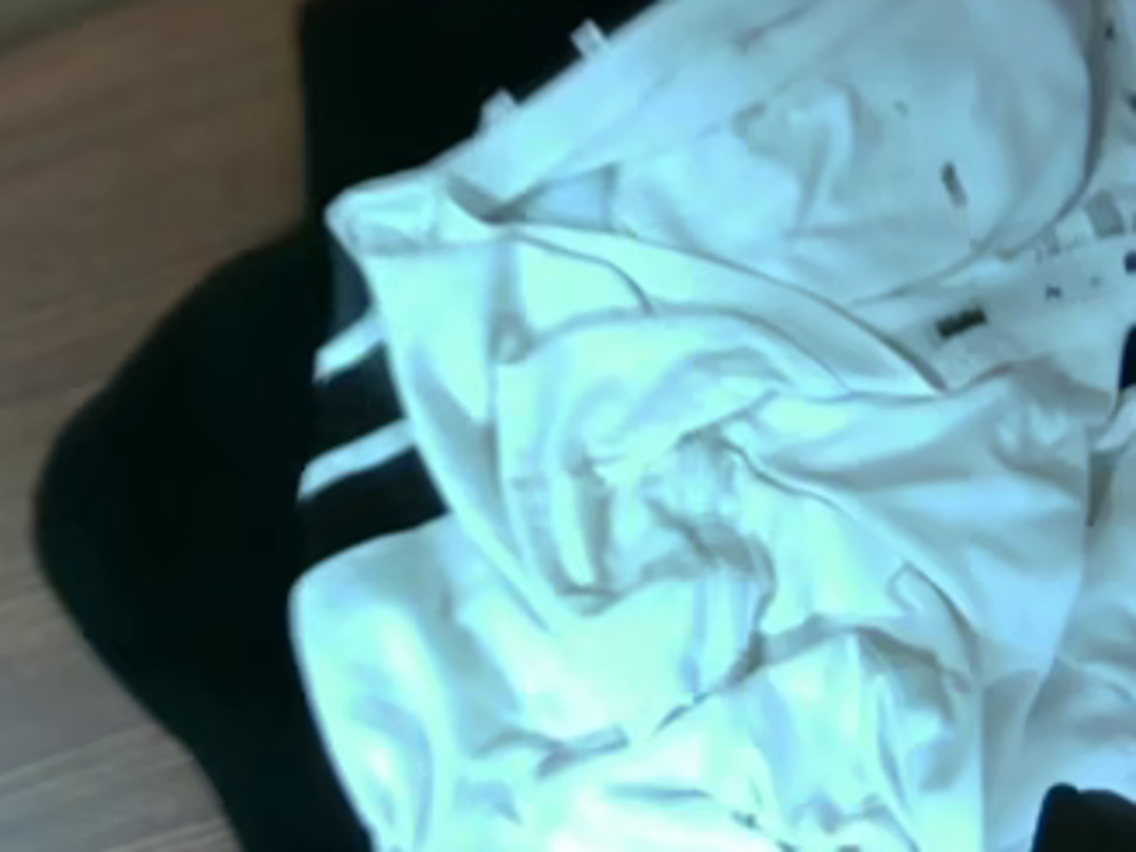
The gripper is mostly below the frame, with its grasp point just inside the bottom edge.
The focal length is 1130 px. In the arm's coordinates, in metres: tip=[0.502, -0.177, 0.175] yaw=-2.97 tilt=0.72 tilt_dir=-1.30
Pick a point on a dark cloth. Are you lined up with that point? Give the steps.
Dark cloth: at (174, 538)
Where the gripper would land if lowered vertically: (581, 791)
Gap right in the picture ≈ -0.104 m
Gap up in the picture ≈ 0.061 m
Picture right, in the arm's axes = (cos(yaw), sin(yaw)) = (cos(-2.97), sin(-2.97)) = (-0.985, -0.171)
Picture up, in the arm's axes = (-sin(yaw), cos(yaw)) = (0.171, -0.985)
Move = gap right × picture right + gap up × picture up = -0.104 × (-0.985, -0.171) + 0.061 × (0.171, -0.985) = (0.113, -0.042) m
New position = tip + move = (0.502, -0.177) + (0.113, -0.042) = (0.615, -0.219) m
Length of the move = √(0.113² + (-0.042)²) = 0.121 m
Lined up (within 0.02 m)? 0.121 ≥ 0.02, so no
